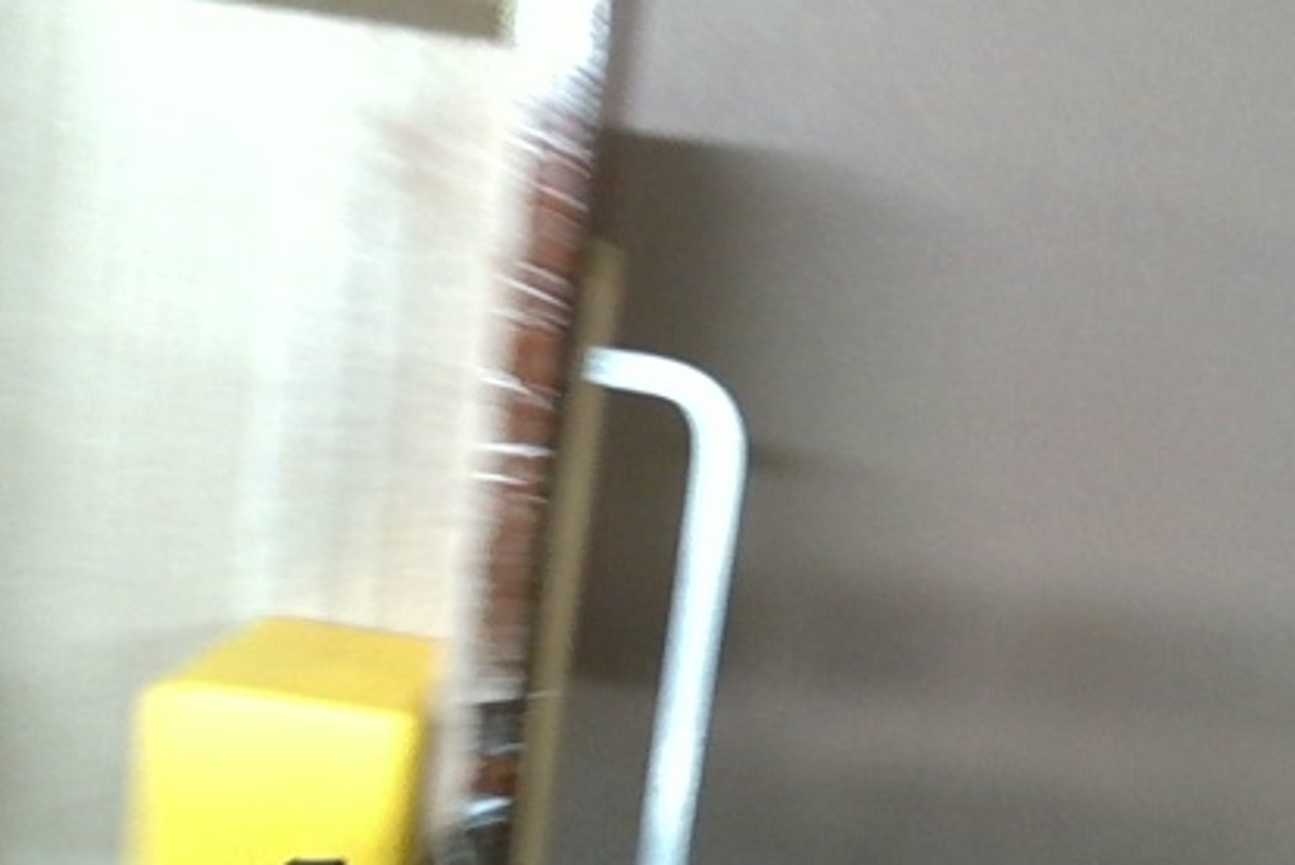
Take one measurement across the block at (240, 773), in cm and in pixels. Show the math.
True size ≈ 5.6 cm
Edges: (133, 761), (418, 794)
Apparent size = √((418 - 133)² + (794 - 761)²) = 287 px
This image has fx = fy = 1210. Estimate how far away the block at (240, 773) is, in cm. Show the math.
Distance = focal length × true size / apparent size = 1210 × 5.6 / 287 = 23.6 cm
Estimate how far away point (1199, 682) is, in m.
0.393
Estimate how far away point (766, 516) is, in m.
0.390
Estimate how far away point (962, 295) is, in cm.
38.0
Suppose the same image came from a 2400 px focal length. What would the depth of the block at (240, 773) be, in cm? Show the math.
Distance = focal length × true size / apparent size = 2400 × 5.6 / 287 = 46.8 cm
